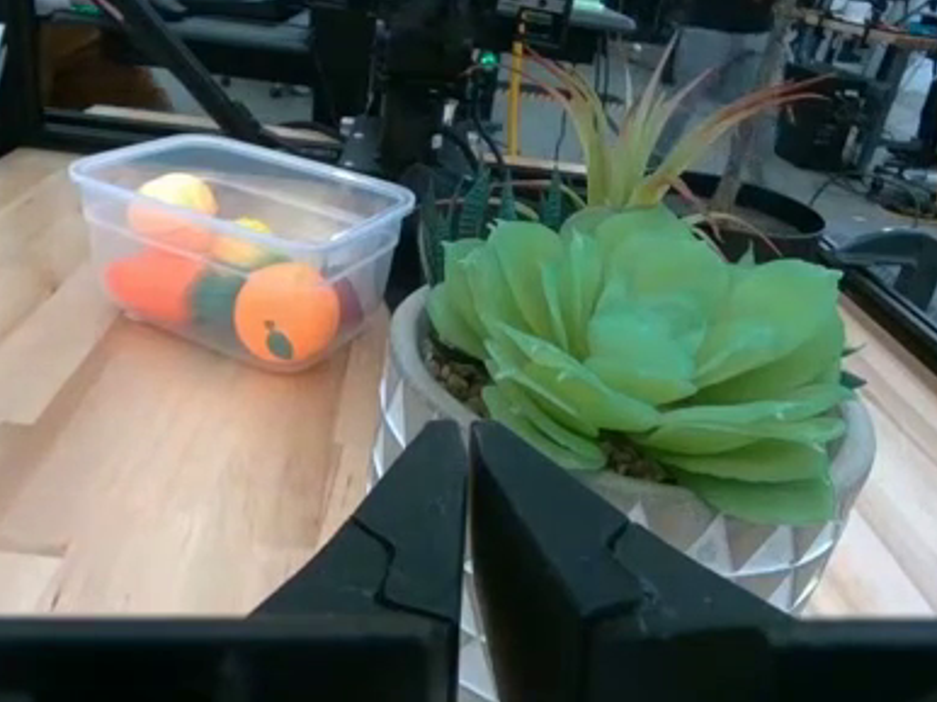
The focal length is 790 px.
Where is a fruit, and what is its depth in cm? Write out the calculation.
Position in the image: (290, 302)
Endpoints: (234, 313), (338, 313)
Apparent span = 338 − 234 = 104 px
True span ≈ 5.4 cm
Distance = focal length × true span ÷ apparent span = 790 × 5.4 ÷ 104 = 41.0 cm
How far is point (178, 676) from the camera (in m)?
0.035
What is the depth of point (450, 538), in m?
0.071
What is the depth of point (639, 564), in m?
0.066
